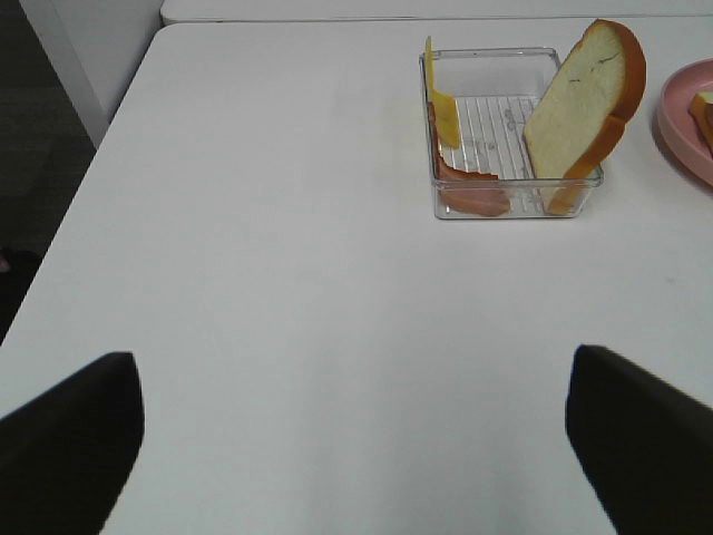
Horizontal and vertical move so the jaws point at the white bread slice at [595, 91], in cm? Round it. 19 centimeters to the right, then 3 centimeters up.
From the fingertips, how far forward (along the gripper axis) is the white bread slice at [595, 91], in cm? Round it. About 33 centimeters.
